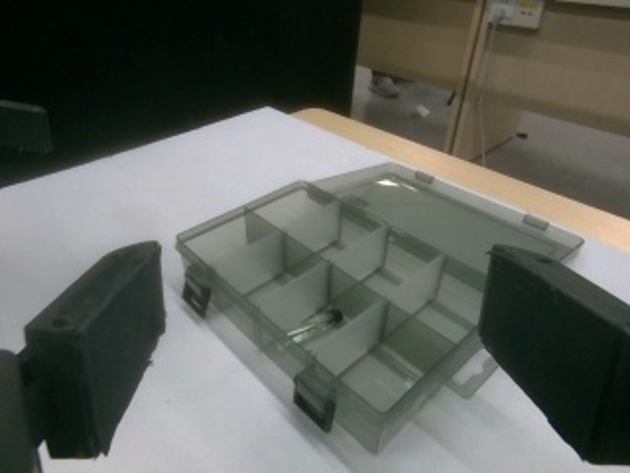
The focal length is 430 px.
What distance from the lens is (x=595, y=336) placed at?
0.063m

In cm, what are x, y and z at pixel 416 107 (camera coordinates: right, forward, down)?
(60.5, 263.1, -77.8)

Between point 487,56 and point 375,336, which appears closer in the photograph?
point 375,336

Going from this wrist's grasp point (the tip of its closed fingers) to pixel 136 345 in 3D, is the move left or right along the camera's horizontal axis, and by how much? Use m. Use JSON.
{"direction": "left", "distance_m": 0.029}

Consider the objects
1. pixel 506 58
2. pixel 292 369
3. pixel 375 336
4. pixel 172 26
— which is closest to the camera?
pixel 292 369

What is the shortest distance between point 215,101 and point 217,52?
0.122 m

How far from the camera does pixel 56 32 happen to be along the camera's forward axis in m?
0.771

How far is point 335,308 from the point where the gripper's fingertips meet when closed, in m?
0.199

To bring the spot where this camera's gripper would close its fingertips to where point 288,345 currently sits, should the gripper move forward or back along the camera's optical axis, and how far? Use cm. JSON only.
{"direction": "forward", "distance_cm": 12.4}

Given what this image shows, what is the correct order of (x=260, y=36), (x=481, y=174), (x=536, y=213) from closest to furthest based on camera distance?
(x=536, y=213) → (x=481, y=174) → (x=260, y=36)

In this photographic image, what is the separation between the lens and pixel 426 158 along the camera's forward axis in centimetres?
55.9

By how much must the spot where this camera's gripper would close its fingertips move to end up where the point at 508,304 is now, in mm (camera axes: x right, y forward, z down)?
(36, -30, 6)

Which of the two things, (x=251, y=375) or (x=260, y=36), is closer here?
(x=251, y=375)

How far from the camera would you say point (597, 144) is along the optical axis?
2.168 metres

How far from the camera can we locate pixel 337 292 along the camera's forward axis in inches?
11.66

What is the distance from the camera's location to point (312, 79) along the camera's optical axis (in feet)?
4.665

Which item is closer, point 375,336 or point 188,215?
point 375,336

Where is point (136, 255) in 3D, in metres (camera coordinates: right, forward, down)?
(-0.033, 0.076, 0.003)

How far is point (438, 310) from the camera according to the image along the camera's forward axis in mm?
311

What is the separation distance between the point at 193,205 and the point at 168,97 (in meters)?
0.694

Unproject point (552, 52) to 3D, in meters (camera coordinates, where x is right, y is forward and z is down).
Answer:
(0.784, 1.476, -0.612)

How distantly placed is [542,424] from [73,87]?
0.936 meters

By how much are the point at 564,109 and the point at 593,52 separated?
190 millimetres

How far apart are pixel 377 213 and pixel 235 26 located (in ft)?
2.949

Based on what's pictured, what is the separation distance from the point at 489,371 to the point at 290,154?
1.177 feet

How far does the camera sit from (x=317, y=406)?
224 millimetres

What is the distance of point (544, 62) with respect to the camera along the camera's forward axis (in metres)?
1.503
